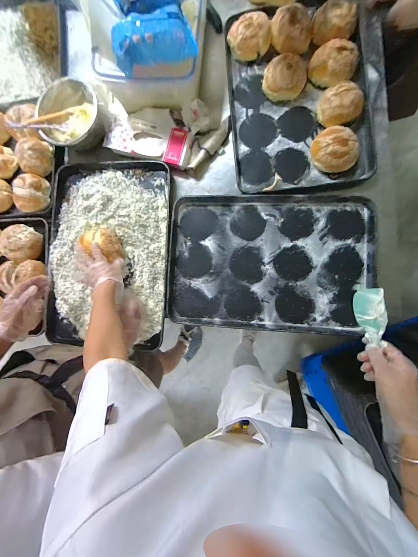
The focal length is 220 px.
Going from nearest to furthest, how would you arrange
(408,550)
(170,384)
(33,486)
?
1. (408,550)
2. (33,486)
3. (170,384)

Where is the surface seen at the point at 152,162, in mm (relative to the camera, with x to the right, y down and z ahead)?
(-178, -372, 698)

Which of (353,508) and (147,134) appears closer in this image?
(353,508)

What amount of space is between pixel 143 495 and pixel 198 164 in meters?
0.741

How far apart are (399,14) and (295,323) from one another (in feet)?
2.466

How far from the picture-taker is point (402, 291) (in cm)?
142.9

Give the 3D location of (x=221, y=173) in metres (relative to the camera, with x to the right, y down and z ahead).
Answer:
(0.041, -0.335, 0.691)

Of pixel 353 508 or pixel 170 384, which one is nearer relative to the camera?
pixel 353 508

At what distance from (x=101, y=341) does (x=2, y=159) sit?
796mm

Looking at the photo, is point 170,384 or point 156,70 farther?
point 170,384

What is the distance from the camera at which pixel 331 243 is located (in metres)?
0.635

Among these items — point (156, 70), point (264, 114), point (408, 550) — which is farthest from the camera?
point (264, 114)

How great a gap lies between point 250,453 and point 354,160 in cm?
71.9

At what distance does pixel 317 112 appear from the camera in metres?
0.626

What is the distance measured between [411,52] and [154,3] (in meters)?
0.729

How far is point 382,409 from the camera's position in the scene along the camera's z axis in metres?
0.360

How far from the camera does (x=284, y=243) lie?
65.8cm

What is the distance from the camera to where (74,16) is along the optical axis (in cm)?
74.6

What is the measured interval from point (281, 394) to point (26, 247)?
0.890 m

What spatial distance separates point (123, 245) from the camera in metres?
0.712

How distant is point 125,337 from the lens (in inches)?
22.77

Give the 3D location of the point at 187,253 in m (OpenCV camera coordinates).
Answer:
(-0.065, -0.080, 0.699)

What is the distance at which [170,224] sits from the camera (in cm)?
67.8
